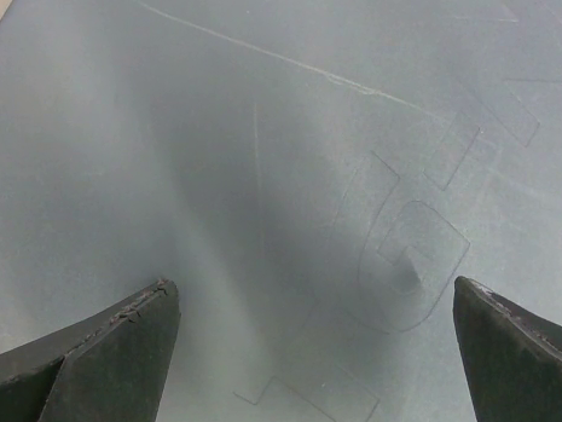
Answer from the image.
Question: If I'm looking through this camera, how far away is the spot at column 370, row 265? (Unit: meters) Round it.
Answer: Its depth is about 0.16m.

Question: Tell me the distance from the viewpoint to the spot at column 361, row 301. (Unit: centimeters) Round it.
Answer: The depth is 16cm.

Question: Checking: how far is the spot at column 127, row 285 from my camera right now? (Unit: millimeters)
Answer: It's roughly 152mm from the lens.

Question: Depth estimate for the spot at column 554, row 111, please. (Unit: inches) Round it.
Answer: Roughly 6in.

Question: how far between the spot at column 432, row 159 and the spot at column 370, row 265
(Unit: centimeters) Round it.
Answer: ~4cm

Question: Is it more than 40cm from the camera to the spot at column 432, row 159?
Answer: nope

